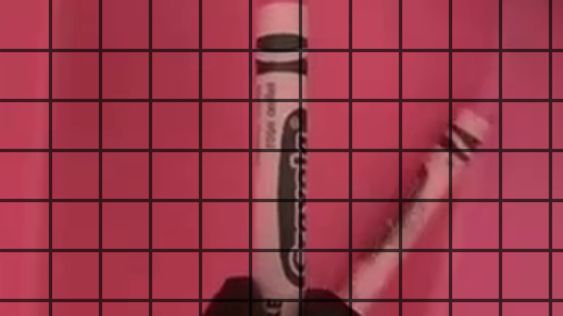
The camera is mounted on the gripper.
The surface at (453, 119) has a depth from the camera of 17.9 cm.
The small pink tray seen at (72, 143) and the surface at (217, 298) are 8.4 cm apart.
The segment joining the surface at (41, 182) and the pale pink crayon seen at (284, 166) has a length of 8.9 cm.
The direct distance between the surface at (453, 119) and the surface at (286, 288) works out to 9.6 cm.
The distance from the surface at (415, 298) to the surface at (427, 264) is 1.0 cm.
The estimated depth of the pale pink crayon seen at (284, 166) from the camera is 10.0 cm.
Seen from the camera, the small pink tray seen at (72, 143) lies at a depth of 16.4 cm.
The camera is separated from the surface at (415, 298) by 18.8 cm.
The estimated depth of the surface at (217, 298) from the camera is 9.6 cm.
